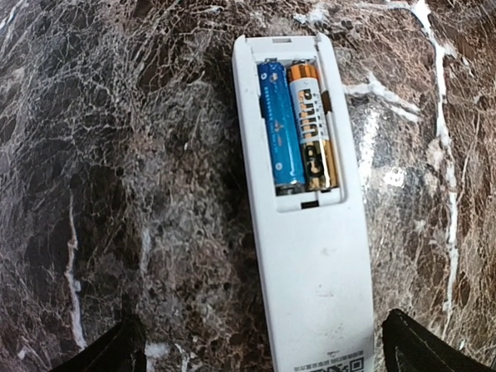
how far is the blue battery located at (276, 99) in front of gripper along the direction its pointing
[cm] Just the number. 3
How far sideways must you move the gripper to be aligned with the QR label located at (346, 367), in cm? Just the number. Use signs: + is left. -3
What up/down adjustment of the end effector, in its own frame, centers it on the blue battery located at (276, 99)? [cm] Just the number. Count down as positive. -7
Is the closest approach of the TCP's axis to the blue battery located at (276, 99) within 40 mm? No.
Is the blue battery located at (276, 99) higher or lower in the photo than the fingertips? Higher.
